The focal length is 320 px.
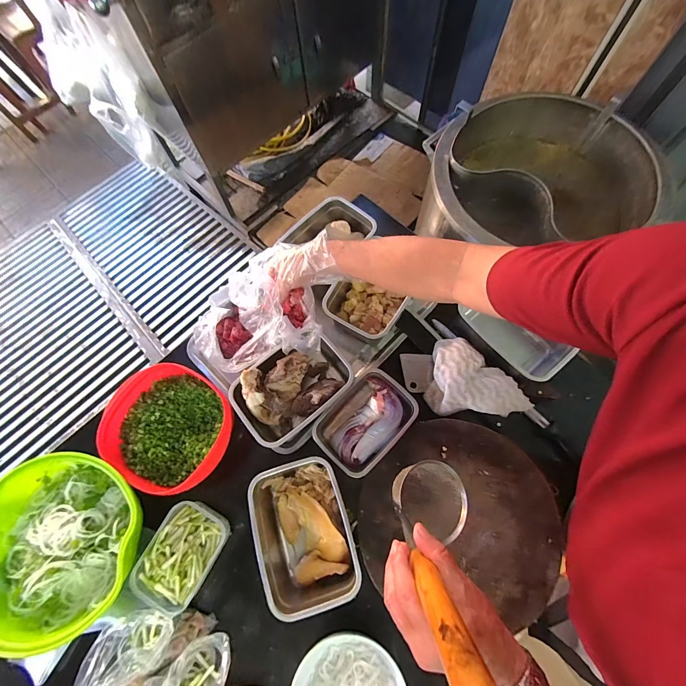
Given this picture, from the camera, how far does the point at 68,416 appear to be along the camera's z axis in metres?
1.303

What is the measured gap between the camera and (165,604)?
518mm

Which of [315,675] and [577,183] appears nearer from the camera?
[315,675]

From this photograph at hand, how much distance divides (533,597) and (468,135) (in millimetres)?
964

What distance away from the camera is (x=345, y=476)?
0.564 metres

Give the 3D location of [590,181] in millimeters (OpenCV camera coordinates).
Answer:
(615, -401, 796)

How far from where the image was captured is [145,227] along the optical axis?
5.574ft

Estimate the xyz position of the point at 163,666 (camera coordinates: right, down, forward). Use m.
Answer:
(-0.275, 0.496, 0.492)

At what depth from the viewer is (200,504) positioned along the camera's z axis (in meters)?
0.576

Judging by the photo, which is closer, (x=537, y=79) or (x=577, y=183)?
(x=577, y=183)

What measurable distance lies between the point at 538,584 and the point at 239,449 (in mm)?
614

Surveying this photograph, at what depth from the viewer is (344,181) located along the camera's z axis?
5.392 feet

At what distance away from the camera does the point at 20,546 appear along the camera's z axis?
52.2cm

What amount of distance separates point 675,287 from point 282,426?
59.1 cm

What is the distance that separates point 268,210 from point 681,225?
1.599m

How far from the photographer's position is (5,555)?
0.522 m

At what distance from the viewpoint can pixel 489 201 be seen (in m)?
0.756

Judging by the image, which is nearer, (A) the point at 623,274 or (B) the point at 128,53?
(A) the point at 623,274

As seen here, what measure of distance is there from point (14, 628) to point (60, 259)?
1741mm

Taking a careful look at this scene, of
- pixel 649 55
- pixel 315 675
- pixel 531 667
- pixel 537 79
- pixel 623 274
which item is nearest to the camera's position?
pixel 623 274

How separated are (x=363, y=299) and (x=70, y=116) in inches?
100.93

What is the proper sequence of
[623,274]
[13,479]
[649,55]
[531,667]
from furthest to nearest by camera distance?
[649,55] > [13,479] > [531,667] > [623,274]

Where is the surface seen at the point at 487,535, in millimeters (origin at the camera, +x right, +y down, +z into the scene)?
(245, 326, 544)
